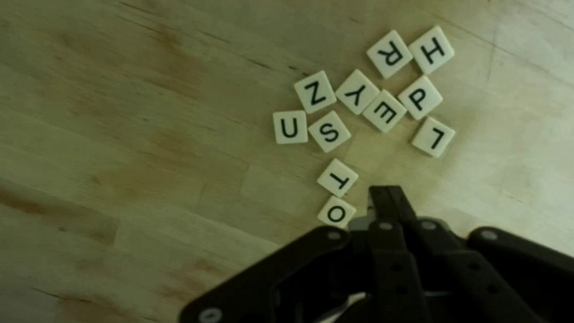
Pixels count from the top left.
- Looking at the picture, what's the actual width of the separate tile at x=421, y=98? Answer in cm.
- 1.9 centimeters
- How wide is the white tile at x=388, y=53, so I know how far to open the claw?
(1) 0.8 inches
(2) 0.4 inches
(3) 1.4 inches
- 1
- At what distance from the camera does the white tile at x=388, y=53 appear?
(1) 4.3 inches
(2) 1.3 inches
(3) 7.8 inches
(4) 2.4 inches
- 3
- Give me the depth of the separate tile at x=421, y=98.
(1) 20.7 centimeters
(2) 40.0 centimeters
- 1
